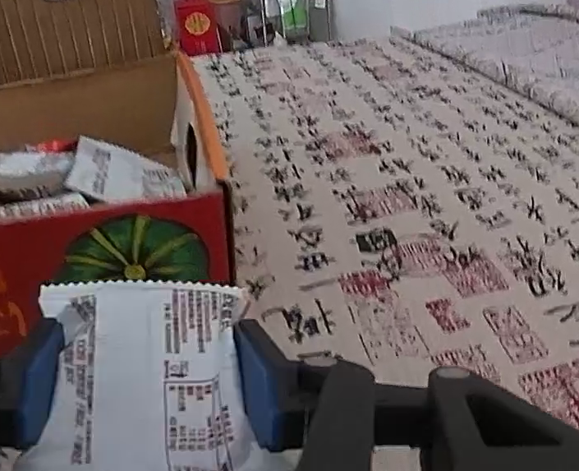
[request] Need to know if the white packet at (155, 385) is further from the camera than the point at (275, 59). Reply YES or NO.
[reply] NO.
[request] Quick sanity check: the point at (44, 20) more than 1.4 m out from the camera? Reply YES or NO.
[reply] NO.
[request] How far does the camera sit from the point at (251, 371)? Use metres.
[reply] 0.115
